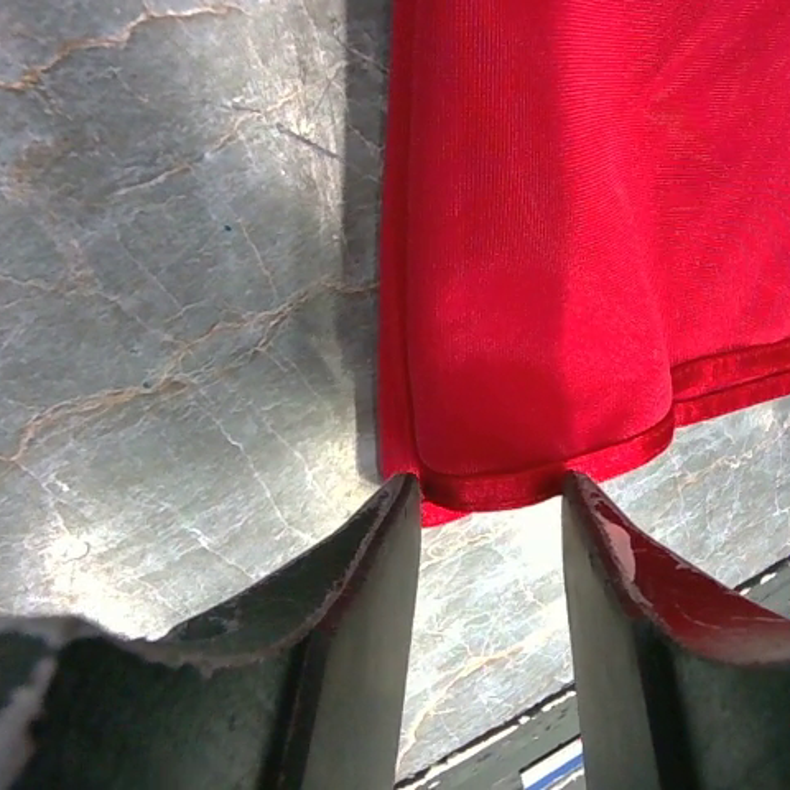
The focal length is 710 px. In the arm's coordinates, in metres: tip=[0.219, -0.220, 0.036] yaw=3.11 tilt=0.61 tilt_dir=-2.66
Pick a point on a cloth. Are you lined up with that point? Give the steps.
Cloth: at (692, 173)
Where the gripper would land, going straight down: (453, 448)
Offset right in the image ≈ 0.073 m
Offset up in the image ≈ 0.047 m
Image right, in the arm's axes = (cos(yaw), sin(yaw)) = (cos(3.11), sin(3.11)) = (-1.000, 0.032)
Image up, in the arm's axes = (-sin(yaw), cos(yaw)) = (-0.032, -1.000)
Move = offset right × image right + offset up × image up = 0.073 × (-1.000, 0.032) + 0.047 × (-0.032, -1.000) = (-0.075, -0.045) m
Target = tip + move = (0.219, -0.220) + (-0.075, -0.045) = (0.144, -0.265) m
Distance to move = √((-0.075)² + (-0.045)²) = 0.087 m
Lined up (within 0.02 m)? 0.087 ≥ 0.02, so no
